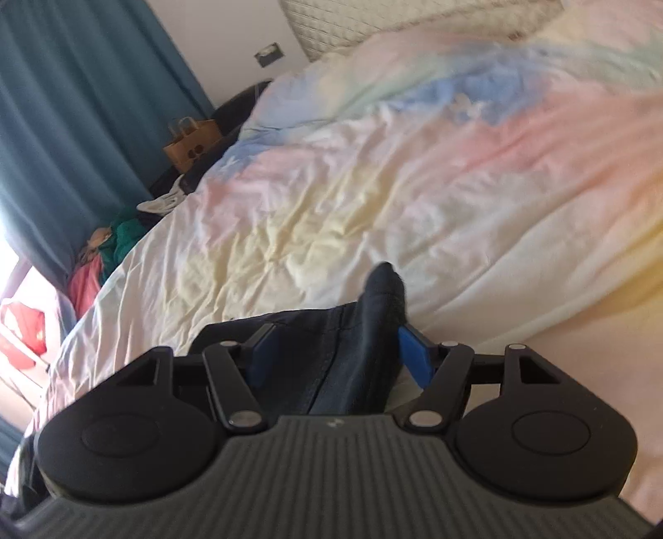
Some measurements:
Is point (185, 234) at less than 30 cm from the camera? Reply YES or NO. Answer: NO
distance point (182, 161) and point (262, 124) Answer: 89.0 cm
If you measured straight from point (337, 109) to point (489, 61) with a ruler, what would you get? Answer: 37.2 cm
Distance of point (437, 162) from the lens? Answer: 36.0 cm
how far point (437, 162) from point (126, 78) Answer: 194.4 cm
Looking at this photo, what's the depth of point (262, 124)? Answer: 88.8 cm
